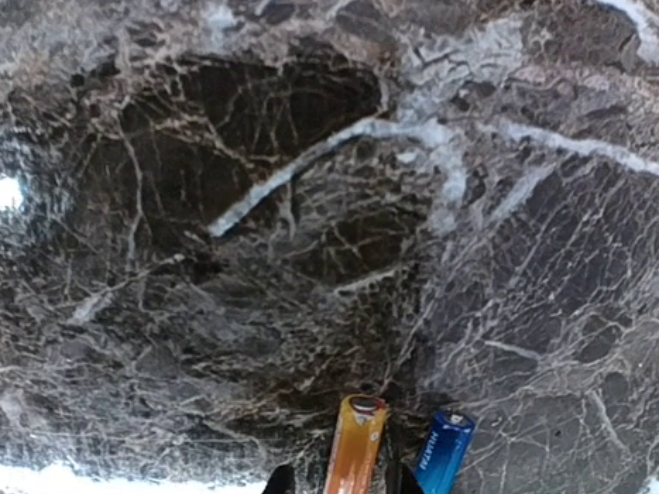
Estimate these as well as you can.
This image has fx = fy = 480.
How far is the spot at x=58, y=43 away from the orange battery at x=350, y=472?
(1) 32 centimetres (2) 12 centimetres (3) 19 centimetres (4) 7 centimetres
(2) 12 centimetres
Please tell me the depth of the blue battery at x=443, y=458 as seen from the camera.
(1) 19 centimetres (2) 34 centimetres (3) 62 centimetres (4) 10 centimetres
(4) 10 centimetres
I'd like the distance from the camera to the orange battery at x=350, y=472.
(1) 10 centimetres (2) 3 centimetres (3) 5 centimetres
(1) 10 centimetres
What distance is the spot at x=480, y=325 from the camera at?
(1) 11 centimetres (2) 20 centimetres
(1) 11 centimetres
Please compute the straight-line distance between the blue battery at x=443, y=458 and the spot at x=515, y=450.
(1) 1 centimetre (2) 3 centimetres
(2) 3 centimetres
depth of the spot at x=644, y=467
(1) 23 centimetres (2) 13 centimetres
(2) 13 centimetres
In this picture, how far from the camera is the spot at x=313, y=85?
(1) 10 centimetres (2) 6 centimetres
(1) 10 centimetres
How far into the scene is the spot at x=385, y=369, counting from the camera?
(1) 5 centimetres (2) 2 centimetres (3) 11 centimetres (4) 1 centimetre
(3) 11 centimetres
